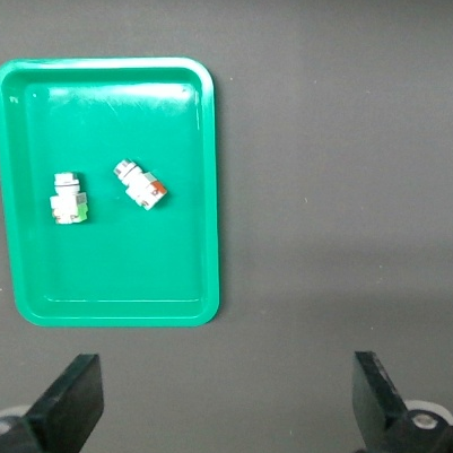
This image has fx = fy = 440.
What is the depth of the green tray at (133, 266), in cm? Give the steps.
Actual size ≈ 33.2 cm
Edge pixels: (102, 59), (109, 325)
Apparent size = √((109 - 102)² + (325 - 59)²) = 266 px
Distance from the camera = focal length × actual size / apparent size = 440 × 33.2 / 266 = 54.9 cm
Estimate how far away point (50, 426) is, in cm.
11.5
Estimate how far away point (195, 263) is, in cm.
57.6
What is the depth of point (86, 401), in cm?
13.8
